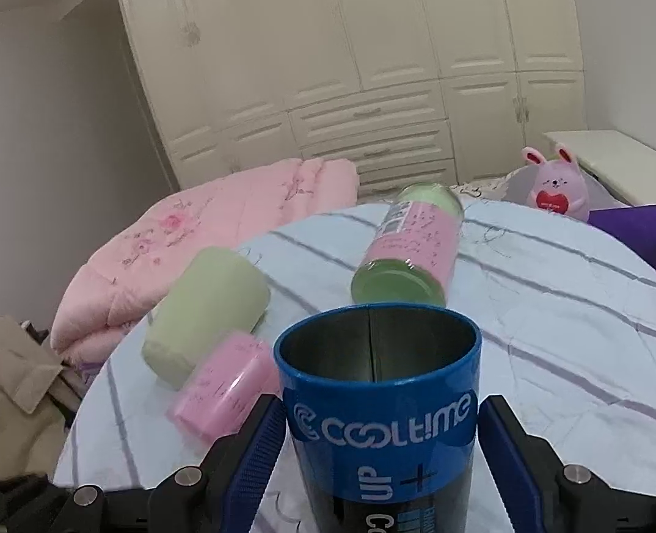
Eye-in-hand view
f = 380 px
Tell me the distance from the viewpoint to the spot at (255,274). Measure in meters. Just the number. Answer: 0.306
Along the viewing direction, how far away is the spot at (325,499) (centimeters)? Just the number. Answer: 9.7
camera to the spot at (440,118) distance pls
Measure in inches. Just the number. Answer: 70.4
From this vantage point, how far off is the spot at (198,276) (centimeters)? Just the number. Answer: 29.2
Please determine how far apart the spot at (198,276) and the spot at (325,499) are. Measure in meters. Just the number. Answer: 0.229
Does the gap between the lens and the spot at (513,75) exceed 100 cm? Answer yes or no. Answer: Yes
